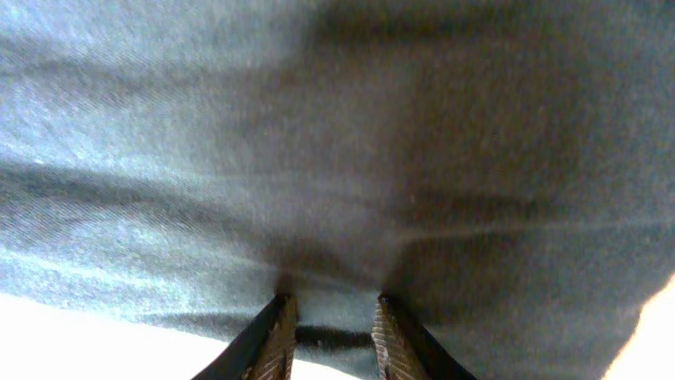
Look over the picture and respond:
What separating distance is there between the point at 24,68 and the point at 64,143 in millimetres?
21

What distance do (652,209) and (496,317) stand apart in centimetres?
4.2

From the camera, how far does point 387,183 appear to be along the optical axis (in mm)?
82

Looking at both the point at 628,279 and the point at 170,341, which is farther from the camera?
the point at 170,341

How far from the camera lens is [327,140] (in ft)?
0.267

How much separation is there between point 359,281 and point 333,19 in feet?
0.210

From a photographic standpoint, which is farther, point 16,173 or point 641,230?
point 16,173

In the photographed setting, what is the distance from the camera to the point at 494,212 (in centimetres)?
8.0

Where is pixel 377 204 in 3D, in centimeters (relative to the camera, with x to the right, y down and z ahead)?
(1.1, 0.4, 8.4)

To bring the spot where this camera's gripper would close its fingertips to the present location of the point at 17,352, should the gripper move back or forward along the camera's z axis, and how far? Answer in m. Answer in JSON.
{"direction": "forward", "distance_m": 0.040}

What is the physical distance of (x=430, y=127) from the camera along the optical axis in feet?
0.258

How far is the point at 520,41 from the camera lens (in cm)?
7.1

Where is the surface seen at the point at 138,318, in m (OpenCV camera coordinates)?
(-0.065, 0.043, 0.112)

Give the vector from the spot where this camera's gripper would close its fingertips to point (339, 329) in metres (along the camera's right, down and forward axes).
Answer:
(0.002, 0.006, 0.004)

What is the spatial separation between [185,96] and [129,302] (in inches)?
2.85

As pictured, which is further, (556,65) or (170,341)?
(170,341)

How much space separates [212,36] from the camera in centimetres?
7.7

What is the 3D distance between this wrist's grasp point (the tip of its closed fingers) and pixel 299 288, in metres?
0.012

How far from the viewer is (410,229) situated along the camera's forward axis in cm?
8.5

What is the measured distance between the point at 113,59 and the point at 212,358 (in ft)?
0.311

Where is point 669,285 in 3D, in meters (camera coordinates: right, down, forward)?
(0.076, 0.022, 0.077)

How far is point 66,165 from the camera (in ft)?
0.321

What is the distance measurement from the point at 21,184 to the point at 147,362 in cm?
7.2

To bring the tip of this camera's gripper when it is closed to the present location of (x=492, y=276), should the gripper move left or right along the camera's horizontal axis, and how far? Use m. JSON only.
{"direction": "right", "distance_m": 0.040}

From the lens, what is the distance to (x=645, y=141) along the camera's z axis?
2.74 inches
